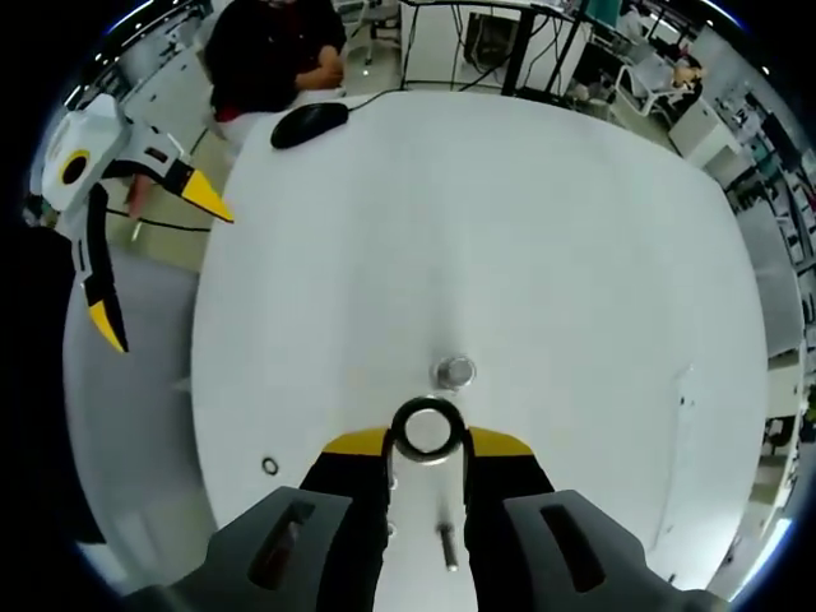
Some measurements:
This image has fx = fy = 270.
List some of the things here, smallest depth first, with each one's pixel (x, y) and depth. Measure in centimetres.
metal bolt: [457, 372], 15.3 cm
small black ring: [269, 466], 19.3 cm
black computer mouse: [302, 124], 26.1 cm

